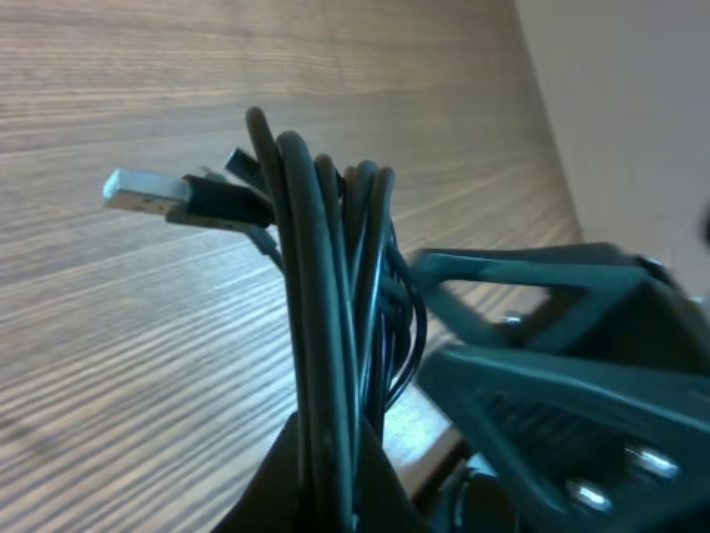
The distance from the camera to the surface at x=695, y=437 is 0.118 m.
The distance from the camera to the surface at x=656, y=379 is 0.125 m.
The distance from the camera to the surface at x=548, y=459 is 0.138 m.
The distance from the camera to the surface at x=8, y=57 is 0.239 m.
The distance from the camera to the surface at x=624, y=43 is 0.690 m.
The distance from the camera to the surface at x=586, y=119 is 0.750 m.
